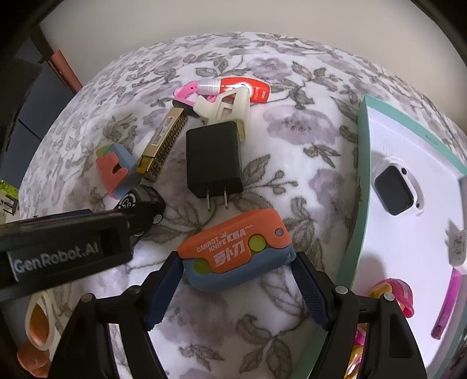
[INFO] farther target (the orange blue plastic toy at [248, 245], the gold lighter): The gold lighter.
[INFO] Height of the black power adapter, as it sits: 2.9 centimeters.
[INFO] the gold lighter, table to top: 2.0 centimeters.
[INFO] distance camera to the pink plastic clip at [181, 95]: 18.5 centimeters.
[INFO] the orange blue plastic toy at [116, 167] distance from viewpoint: 15.0 centimeters.
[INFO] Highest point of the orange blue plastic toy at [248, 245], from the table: 2.6 centimeters.
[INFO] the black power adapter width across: 3.9 centimeters.
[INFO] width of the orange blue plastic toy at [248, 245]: 3.8 centimeters.
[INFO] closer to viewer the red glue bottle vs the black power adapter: The black power adapter.
